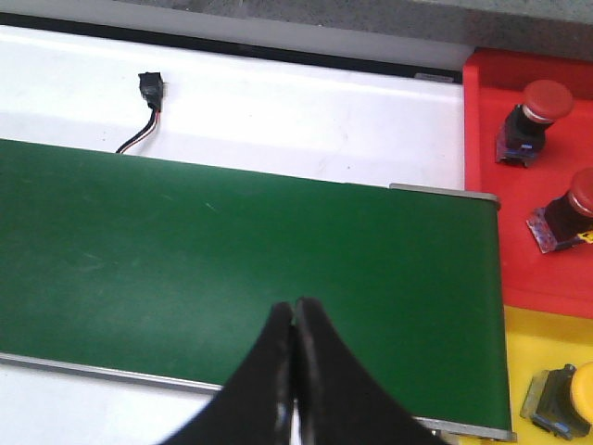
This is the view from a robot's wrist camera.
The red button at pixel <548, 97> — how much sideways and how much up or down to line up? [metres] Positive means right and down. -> (+0.194, -0.028)
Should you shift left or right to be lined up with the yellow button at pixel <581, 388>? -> right
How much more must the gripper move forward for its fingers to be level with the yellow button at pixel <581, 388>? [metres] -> 0.114
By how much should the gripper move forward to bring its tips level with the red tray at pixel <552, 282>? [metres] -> 0.226
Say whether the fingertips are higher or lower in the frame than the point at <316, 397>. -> higher
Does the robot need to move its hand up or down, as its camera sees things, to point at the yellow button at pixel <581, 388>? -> down
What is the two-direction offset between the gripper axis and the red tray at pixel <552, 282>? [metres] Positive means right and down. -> (+0.201, +0.110)
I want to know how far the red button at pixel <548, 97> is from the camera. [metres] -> 0.358
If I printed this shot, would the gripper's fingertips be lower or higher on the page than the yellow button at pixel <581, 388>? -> higher
